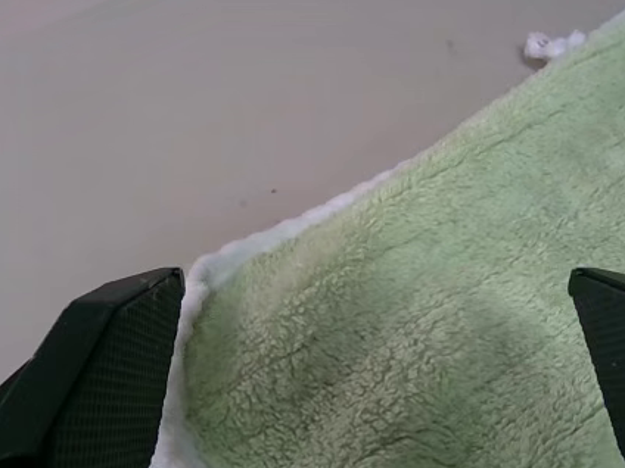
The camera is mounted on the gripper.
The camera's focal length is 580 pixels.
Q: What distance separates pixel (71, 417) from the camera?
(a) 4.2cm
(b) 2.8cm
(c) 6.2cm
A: (c) 6.2cm
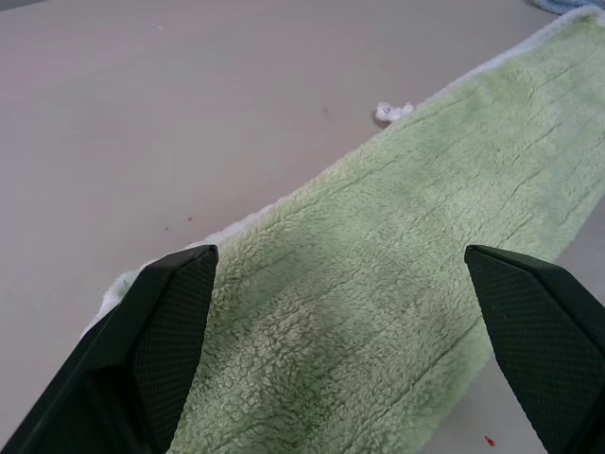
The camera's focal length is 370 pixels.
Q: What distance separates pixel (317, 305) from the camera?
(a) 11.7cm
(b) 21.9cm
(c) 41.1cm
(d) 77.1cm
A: (a) 11.7cm
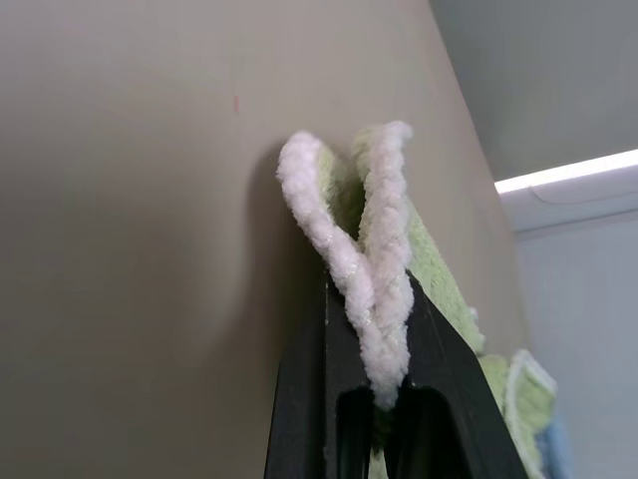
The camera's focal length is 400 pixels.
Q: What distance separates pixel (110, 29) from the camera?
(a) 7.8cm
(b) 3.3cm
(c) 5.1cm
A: (a) 7.8cm
